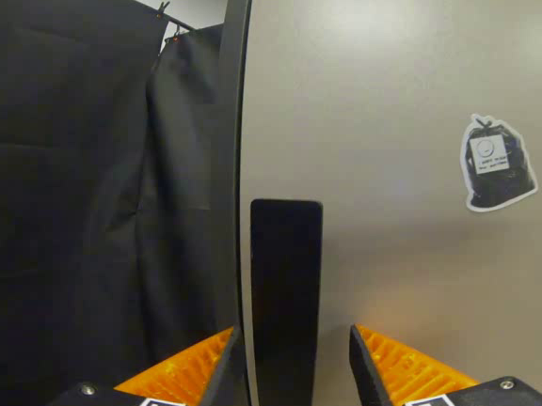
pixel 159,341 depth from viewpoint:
0.59 metres
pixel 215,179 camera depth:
0.17 metres
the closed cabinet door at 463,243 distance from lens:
0.13 metres
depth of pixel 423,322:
0.13 metres
